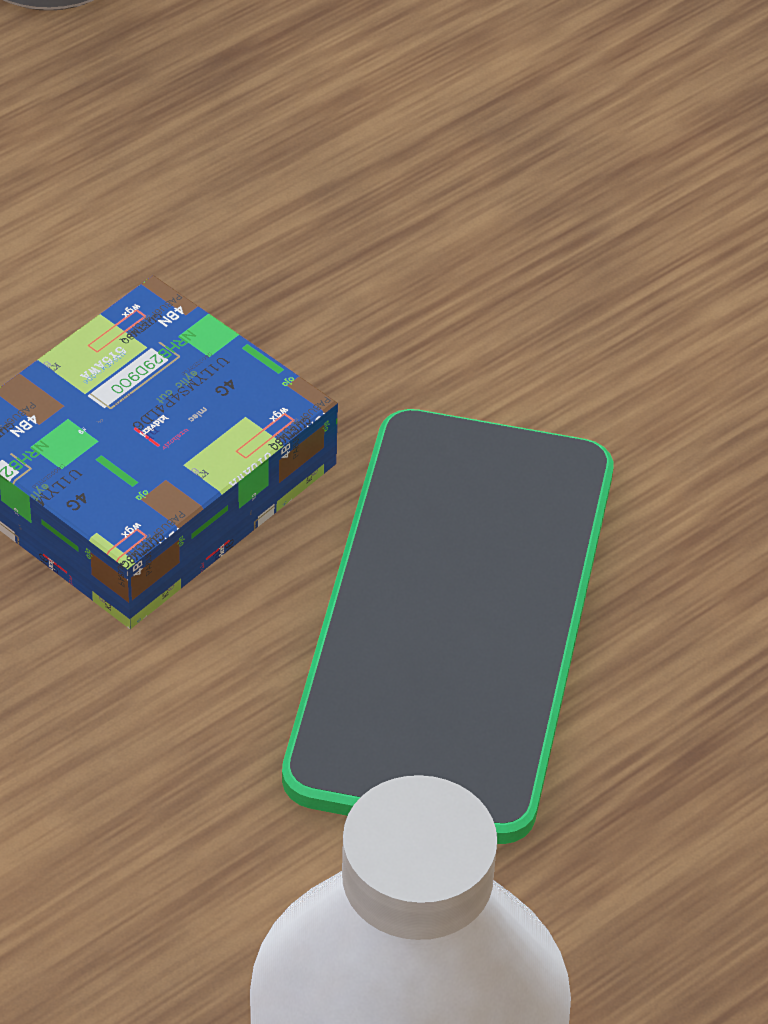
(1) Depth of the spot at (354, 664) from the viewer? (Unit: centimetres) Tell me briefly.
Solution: The spot at (354, 664) sits about 89.9cm away.
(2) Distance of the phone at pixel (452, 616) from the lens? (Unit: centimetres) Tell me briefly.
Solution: The phone at pixel (452, 616) sits about 91.1cm away.
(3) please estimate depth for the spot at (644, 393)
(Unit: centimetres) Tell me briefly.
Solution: 97.8cm.
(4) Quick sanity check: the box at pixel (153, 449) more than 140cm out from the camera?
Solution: no
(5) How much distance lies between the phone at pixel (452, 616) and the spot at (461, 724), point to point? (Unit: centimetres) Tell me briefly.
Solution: Close to 3.7cm.
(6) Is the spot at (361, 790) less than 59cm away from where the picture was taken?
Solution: no
